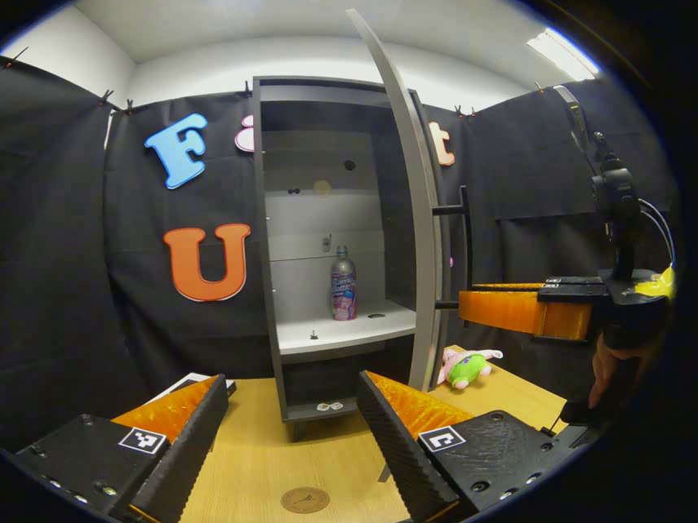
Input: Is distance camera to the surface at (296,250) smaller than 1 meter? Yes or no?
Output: Yes
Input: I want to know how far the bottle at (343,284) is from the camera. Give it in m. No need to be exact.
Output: 0.61 meters
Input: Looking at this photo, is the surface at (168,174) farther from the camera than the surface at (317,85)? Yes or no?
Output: Yes
